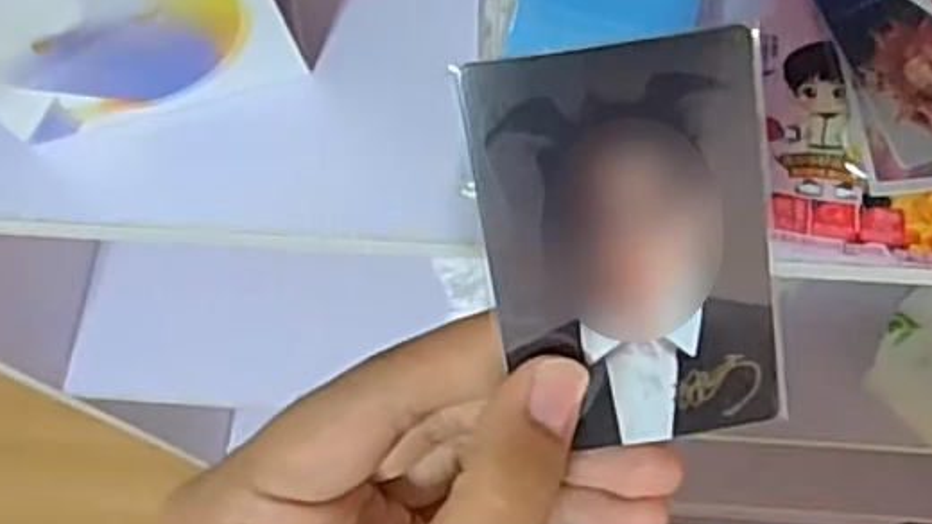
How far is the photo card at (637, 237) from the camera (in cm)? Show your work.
Opposite edges: (605, 45), (661, 445)
Real size ≈ 7.9 cm
Size in the image = √((661 − 605)² + (445 − 45)²) = 404 px
Focal length ≈ 1050 px
Depth = focal length × real size / size in the image = 1050 × 7.9 / 404 = 20.5 cm
